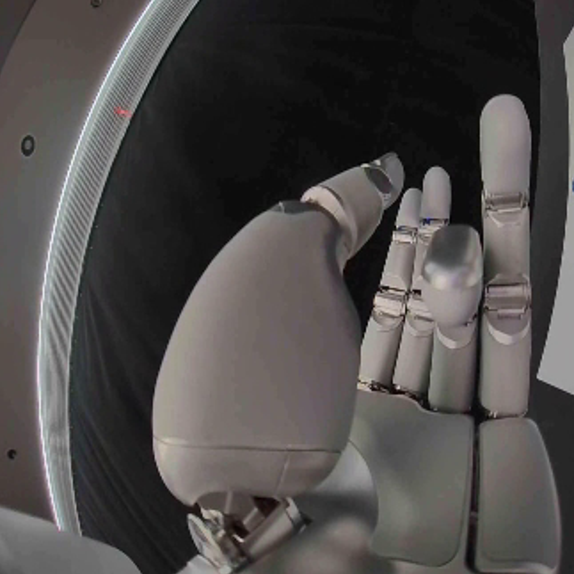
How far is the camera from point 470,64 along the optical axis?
1.315ft

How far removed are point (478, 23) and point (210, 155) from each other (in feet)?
2.977

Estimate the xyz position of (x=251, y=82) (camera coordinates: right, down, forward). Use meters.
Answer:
(-0.140, -0.517, 0.677)

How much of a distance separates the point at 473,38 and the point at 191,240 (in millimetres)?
987

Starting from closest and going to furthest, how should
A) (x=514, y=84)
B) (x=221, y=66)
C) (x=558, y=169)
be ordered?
(x=558, y=169)
(x=514, y=84)
(x=221, y=66)

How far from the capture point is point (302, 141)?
59.6 centimetres

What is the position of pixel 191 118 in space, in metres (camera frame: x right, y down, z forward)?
(-0.376, -0.475, 0.786)

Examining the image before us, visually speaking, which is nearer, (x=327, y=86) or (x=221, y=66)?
(x=327, y=86)

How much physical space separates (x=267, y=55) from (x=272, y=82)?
0.352 ft

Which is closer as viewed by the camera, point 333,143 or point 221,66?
point 333,143

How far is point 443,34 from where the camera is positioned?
0.427 m

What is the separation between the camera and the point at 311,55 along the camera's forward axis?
0.592 meters

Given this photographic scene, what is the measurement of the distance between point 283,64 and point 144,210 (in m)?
0.664

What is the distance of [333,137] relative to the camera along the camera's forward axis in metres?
0.562

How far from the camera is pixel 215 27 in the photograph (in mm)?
784

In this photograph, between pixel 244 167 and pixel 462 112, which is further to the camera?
pixel 244 167

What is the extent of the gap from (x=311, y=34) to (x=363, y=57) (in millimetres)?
198

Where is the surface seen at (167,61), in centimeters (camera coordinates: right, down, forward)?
(-62.6, -82.1, 91.3)

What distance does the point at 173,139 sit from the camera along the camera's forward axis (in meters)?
0.822

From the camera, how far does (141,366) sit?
2.790ft

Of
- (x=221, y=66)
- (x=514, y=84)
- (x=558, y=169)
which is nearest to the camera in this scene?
(x=558, y=169)

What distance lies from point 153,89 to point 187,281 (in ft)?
2.661

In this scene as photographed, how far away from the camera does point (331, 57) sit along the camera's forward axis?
56.6cm
